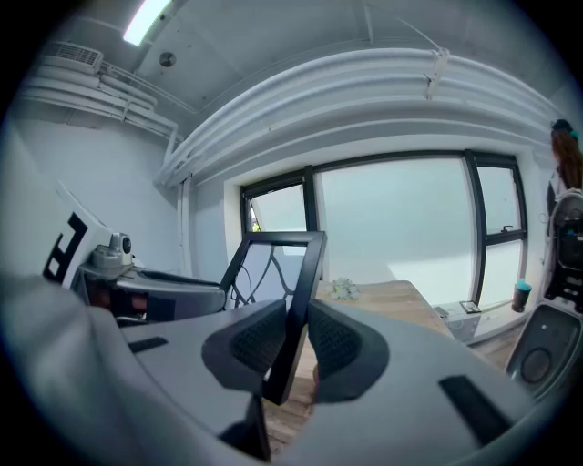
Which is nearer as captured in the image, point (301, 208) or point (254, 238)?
point (254, 238)

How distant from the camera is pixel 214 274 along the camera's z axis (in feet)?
4.982

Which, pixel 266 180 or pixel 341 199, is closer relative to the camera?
pixel 341 199

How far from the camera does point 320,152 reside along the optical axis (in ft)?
3.462

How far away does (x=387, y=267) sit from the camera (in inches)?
44.10

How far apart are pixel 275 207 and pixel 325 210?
0.613 metres

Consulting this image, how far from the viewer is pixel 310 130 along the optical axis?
3.312 feet

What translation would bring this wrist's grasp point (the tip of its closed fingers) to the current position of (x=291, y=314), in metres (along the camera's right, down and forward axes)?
(0.003, 0.020, 0.002)

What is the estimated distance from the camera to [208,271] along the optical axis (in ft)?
5.171

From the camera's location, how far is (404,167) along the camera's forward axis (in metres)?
1.019

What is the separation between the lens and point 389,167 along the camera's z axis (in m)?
1.081

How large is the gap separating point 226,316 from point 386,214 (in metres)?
1.383

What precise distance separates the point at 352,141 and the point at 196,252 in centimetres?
222.9

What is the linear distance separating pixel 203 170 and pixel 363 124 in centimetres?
186.4

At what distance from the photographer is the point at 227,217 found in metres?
1.457

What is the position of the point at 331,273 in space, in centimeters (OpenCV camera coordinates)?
(36.3, 43.3, 133.6)

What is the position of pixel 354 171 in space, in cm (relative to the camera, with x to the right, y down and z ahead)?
(57.9, -58.1, 121.6)

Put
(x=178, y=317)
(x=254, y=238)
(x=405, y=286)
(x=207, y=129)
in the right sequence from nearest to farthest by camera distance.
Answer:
(x=178, y=317), (x=254, y=238), (x=405, y=286), (x=207, y=129)

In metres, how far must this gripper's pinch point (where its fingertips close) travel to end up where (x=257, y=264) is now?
0.054

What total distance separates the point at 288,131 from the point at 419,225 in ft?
4.760

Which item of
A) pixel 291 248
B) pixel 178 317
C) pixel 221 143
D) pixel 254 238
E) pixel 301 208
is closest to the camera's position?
pixel 178 317

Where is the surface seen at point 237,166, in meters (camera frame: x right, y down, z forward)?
(-0.638, -0.715, 1.361)

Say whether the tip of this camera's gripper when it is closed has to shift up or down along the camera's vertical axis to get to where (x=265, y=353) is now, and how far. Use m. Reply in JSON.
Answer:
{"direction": "down", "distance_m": 0.032}

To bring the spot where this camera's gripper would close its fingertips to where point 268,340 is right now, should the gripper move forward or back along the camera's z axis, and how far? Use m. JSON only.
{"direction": "back", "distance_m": 0.026}

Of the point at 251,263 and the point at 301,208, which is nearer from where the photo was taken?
the point at 251,263

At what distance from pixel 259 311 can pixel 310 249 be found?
0.236 feet

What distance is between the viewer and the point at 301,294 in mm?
116
